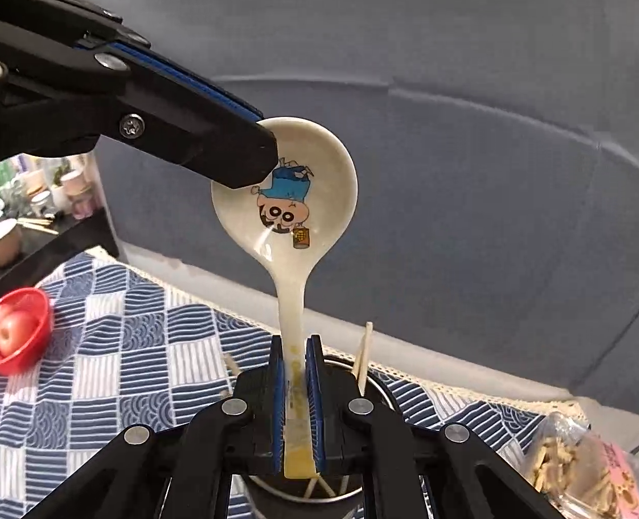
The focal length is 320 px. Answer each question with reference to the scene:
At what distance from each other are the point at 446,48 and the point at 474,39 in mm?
28

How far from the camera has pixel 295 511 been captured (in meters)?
0.141

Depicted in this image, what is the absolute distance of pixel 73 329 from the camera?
380 millimetres

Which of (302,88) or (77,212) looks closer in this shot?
(302,88)

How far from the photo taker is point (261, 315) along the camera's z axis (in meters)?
0.455

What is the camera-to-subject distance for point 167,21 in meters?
0.293

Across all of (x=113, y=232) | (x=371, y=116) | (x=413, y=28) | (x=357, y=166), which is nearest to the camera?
(x=413, y=28)

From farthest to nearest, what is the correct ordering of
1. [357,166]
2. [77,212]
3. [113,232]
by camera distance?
[113,232] → [77,212] → [357,166]

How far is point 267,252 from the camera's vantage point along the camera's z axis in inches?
4.08

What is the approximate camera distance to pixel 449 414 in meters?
0.327

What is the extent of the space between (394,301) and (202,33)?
406mm

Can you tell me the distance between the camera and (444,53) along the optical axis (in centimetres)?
21.7

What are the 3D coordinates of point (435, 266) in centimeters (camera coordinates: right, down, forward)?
(12.8, 0.8, 33.1)

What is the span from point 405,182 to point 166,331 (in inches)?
14.54

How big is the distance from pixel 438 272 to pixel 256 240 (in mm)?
276

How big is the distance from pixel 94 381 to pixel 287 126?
423mm

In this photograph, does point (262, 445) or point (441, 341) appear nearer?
point (262, 445)

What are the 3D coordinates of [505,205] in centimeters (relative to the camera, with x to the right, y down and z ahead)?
(17.9, -5.2, 26.2)

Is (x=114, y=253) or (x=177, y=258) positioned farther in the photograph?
(x=114, y=253)

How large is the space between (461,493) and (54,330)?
56.5 centimetres

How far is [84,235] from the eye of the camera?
551 mm

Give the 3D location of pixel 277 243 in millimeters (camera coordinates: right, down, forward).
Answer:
(-14, -5, 104)

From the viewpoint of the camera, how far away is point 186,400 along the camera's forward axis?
1.059ft
